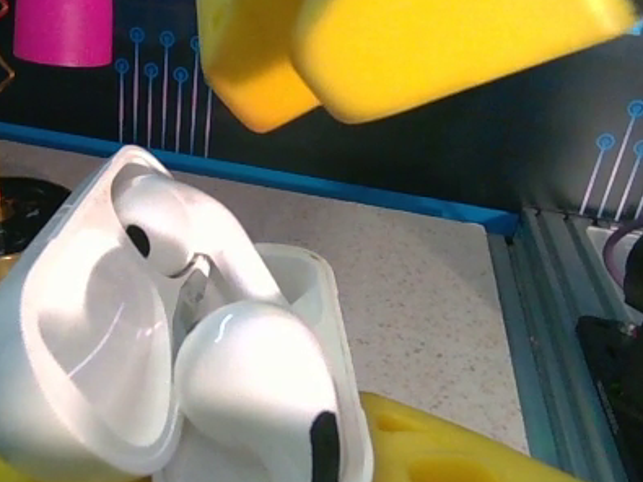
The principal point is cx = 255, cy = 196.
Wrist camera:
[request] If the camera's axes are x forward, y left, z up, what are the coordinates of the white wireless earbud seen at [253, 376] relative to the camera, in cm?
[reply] (5.8, 0.0, -1.7)
